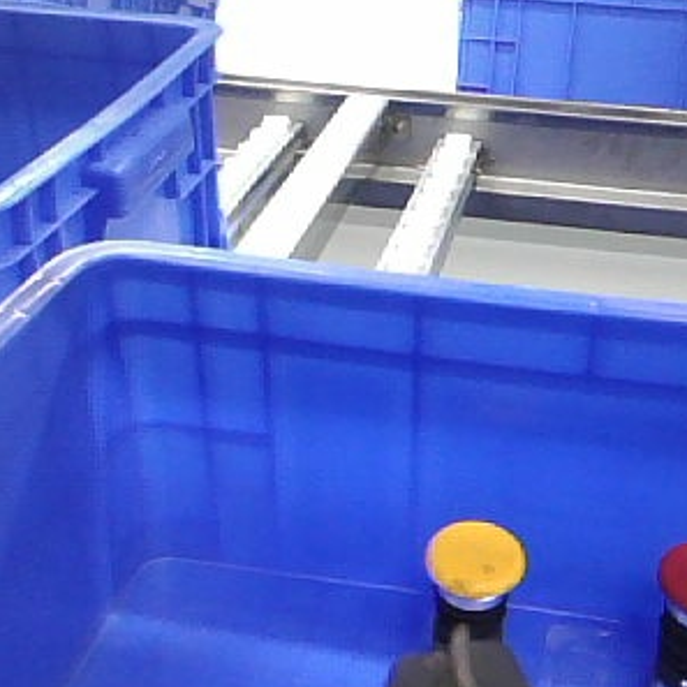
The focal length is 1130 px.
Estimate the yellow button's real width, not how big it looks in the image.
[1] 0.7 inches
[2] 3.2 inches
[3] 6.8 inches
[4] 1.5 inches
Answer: 4
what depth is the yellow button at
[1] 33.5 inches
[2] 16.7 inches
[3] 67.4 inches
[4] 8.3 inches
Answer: 2
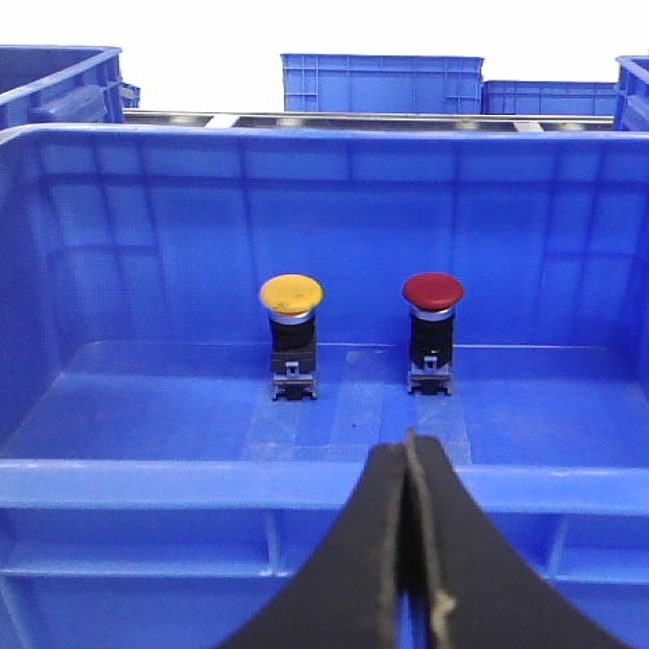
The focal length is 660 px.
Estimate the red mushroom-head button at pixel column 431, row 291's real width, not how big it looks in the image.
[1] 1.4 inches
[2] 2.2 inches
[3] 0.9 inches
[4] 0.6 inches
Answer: 1
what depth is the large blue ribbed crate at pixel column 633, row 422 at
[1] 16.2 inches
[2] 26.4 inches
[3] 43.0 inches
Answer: 1
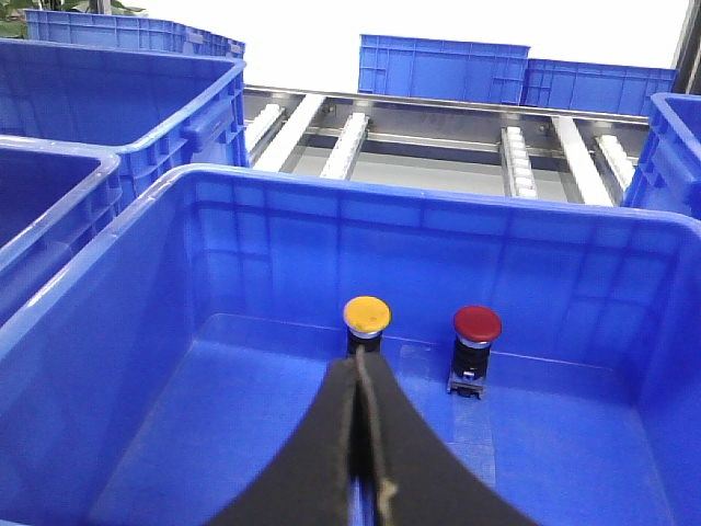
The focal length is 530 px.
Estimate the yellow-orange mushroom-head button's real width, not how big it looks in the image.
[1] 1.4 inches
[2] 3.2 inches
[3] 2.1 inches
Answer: 1
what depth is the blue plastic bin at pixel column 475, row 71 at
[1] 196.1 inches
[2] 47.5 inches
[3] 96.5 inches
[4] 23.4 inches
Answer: 2
